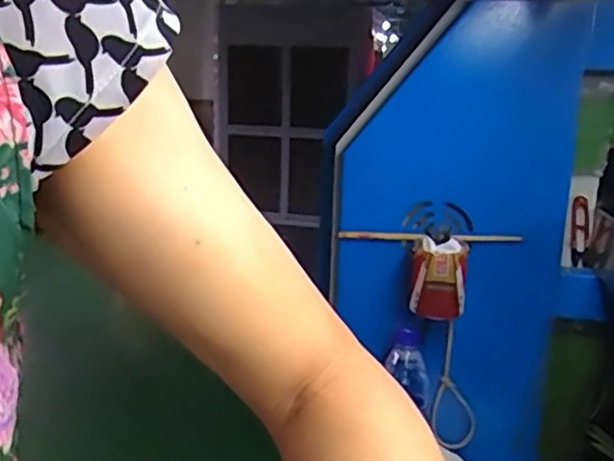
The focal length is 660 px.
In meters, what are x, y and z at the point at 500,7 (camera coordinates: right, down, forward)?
(0.225, -0.259, 0.765)

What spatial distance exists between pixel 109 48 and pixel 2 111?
4.4 cm

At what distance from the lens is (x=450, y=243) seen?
81.0 centimetres

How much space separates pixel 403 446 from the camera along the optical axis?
11.53 inches

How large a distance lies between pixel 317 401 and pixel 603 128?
0.63 meters

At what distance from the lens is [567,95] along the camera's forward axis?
32.14 inches

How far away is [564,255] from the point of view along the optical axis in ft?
2.83

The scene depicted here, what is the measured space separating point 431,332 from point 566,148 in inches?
11.48

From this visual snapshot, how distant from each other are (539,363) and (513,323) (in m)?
0.06

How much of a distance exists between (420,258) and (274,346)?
50.4 centimetres

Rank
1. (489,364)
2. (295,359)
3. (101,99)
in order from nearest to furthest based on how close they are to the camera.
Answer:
(101,99), (295,359), (489,364)

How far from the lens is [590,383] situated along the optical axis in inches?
35.89

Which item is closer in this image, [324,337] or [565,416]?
[324,337]

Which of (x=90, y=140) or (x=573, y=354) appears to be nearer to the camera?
(x=90, y=140)

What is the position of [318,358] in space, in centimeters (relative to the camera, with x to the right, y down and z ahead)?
(0.6, 6.3, 32.4)

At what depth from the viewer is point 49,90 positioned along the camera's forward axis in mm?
215

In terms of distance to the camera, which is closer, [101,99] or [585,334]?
[101,99]

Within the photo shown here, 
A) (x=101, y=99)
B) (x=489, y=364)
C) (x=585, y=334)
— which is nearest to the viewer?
(x=101, y=99)

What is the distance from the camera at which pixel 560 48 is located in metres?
0.83

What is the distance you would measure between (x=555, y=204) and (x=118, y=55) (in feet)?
2.40

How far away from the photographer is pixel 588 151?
0.83 metres

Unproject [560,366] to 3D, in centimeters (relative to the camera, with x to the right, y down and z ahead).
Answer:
(34.7, 18.6, 89.7)

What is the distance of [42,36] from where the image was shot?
0.695 feet
